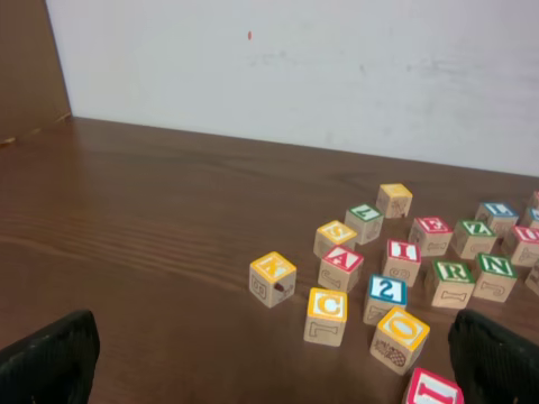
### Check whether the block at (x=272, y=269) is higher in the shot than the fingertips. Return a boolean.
True.

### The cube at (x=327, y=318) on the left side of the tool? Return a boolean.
False

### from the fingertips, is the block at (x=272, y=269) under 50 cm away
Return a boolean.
True

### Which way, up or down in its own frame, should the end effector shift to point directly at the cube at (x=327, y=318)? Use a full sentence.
For pointing at the cube at (x=327, y=318), the required vertical shift in the gripper frame is down.

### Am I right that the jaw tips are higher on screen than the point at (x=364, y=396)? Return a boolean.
True.

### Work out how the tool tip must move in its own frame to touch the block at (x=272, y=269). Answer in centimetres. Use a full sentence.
The TCP reaches the block at (x=272, y=269) after a tool-frame translation of 0.1 cm to the right, 11.5 cm down and 18.2 cm forward.

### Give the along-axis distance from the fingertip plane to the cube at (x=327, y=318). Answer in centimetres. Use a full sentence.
Moving straight along its axis, the tool tip reaches the level of the cube at (x=327, y=318) after 13.3 cm.

